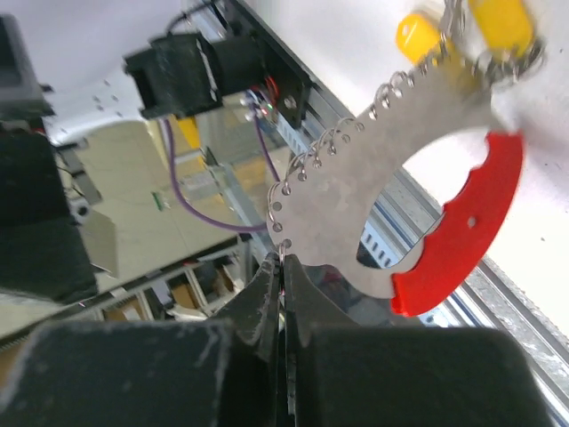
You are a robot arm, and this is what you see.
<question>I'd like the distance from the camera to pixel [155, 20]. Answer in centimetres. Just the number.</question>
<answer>61.8</answer>
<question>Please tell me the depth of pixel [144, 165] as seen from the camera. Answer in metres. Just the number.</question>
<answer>2.939</answer>
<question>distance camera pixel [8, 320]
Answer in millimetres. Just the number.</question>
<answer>2266</answer>
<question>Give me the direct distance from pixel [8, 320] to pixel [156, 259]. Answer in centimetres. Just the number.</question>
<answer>99.6</answer>
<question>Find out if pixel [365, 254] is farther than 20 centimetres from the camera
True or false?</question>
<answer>True.</answer>
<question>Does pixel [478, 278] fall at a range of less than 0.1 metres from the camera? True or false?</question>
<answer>False.</answer>
